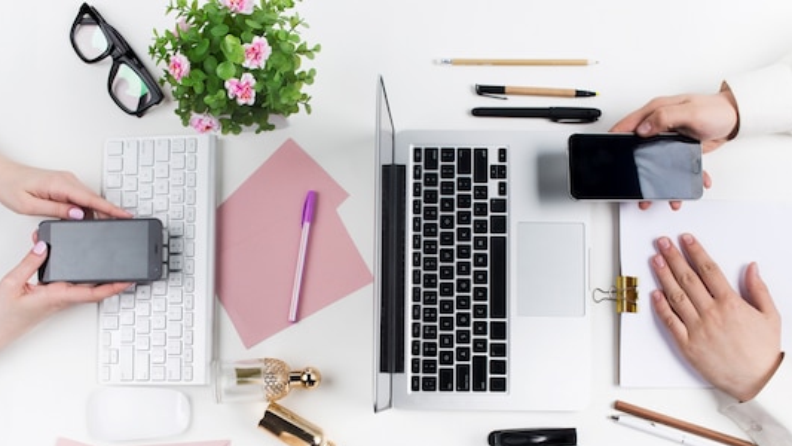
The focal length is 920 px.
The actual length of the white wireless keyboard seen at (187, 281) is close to 27.6 centimeters.
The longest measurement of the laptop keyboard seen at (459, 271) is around 26.9 centimeters.
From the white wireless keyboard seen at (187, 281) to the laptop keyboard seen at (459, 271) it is 30.7 centimeters.
